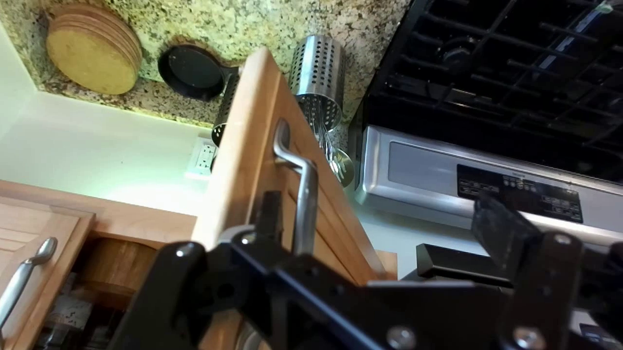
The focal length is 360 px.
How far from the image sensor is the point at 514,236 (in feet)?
0.42

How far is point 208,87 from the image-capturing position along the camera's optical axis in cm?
90.6

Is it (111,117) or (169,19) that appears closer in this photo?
(169,19)

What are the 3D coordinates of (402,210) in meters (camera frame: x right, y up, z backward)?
(0.196, -0.077, -0.788)

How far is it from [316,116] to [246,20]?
0.836 ft

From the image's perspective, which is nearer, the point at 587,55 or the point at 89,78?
the point at 587,55

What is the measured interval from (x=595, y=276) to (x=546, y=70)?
0.84m

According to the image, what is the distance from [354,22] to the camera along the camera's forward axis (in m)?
0.74

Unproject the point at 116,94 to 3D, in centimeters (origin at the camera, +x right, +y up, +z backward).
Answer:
(-47.8, 19.9, -86.6)

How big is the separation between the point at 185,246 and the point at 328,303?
0.05 metres

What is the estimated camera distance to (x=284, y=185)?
18.4 cm

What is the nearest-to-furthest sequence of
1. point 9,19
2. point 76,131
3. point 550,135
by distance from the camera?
point 9,19 < point 76,131 < point 550,135

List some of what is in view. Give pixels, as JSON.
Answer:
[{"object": "handle", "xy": [308, 194]}]

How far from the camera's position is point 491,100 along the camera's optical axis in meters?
0.87

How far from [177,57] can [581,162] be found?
1049mm

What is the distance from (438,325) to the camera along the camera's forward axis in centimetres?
8.3

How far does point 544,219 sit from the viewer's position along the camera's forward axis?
805 millimetres

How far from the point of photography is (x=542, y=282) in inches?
3.49
